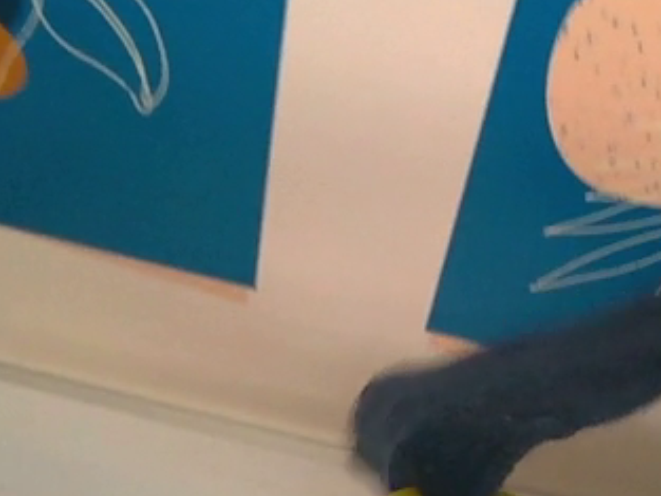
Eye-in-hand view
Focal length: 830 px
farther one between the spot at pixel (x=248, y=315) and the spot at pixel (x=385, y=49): spot at pixel (x=248, y=315)
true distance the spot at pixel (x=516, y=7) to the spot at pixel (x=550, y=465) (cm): 36.9
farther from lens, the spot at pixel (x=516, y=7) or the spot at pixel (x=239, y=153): spot at pixel (x=239, y=153)
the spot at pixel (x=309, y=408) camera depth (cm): 65.9
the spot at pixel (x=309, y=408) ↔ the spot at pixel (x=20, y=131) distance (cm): 28.8
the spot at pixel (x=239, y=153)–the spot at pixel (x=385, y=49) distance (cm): 12.1
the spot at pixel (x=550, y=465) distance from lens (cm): 63.8
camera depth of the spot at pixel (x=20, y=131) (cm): 56.5
